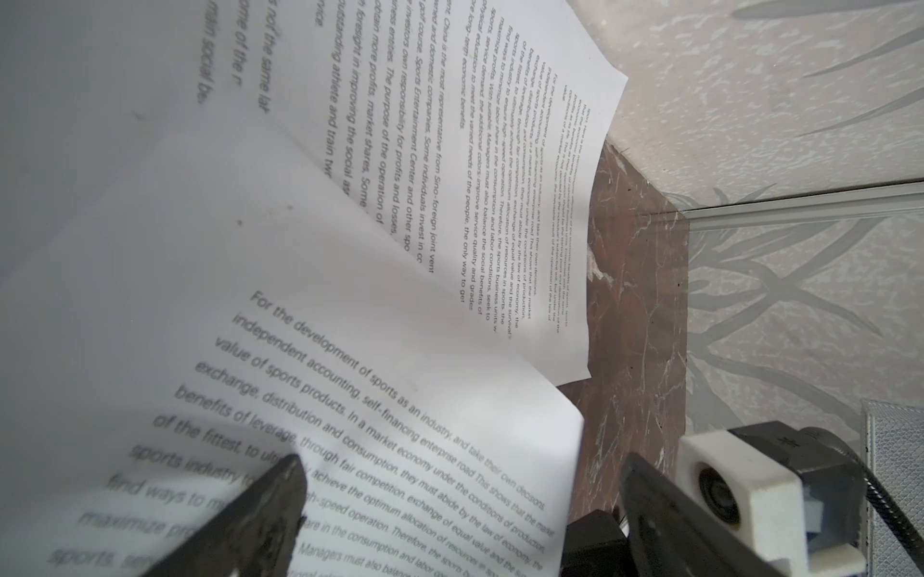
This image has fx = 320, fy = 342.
**Question:** What left-right and up-down translation of the end effector aligns it with the sheet at [226, 329], leaving depth alone? A rough figure will do. Reply in plain English.
**Answer:** Translate 6 cm left and 4 cm up.

